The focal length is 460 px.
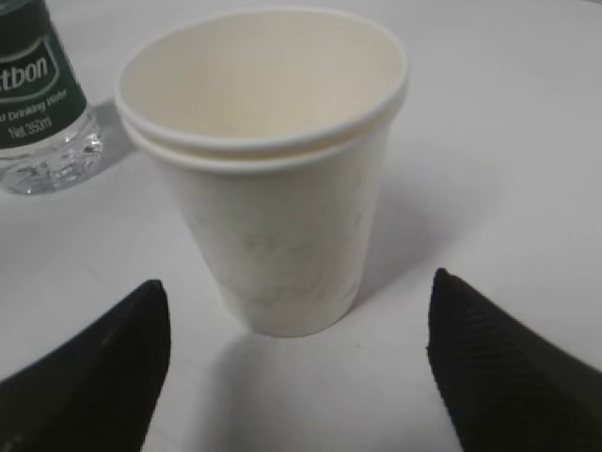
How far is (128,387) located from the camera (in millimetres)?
95

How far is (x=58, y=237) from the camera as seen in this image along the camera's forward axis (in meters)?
0.19

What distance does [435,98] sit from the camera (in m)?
0.26

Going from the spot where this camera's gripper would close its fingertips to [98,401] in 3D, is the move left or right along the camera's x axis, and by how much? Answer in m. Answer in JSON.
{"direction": "left", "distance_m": 0.035}

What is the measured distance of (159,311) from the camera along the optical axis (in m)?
0.11

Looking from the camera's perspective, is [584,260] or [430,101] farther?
[430,101]

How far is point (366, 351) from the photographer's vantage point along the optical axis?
0.474 ft

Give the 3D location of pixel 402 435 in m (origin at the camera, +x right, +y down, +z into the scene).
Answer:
(0.027, 0.061, 0.125)

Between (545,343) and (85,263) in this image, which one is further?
(85,263)

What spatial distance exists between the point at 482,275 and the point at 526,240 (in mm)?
26

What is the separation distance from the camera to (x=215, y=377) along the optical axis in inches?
5.53

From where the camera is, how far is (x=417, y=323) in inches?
5.93

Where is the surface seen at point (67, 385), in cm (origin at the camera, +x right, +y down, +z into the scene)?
(-3.7, 2.8, 7.4)

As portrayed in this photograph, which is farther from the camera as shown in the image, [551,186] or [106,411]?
[551,186]

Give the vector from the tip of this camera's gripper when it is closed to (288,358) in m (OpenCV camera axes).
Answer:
(-0.003, 0.021, 0.023)

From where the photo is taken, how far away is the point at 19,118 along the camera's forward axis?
0.17 m

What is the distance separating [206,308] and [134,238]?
0.05m

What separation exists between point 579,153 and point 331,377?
0.16 meters

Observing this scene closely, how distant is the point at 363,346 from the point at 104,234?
11.3 centimetres

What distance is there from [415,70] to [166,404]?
0.763ft

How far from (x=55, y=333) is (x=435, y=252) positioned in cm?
13.6

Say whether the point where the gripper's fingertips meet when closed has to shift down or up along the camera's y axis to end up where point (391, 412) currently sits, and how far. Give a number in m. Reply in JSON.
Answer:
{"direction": "down", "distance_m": 0.031}

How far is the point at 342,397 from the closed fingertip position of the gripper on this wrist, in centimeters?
3.4

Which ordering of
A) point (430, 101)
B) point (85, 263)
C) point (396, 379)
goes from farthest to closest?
1. point (430, 101)
2. point (85, 263)
3. point (396, 379)

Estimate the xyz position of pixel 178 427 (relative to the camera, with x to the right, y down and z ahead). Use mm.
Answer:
(-35, 61, 129)

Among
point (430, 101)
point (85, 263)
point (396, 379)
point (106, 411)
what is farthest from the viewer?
point (430, 101)

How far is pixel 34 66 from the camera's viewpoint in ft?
0.55
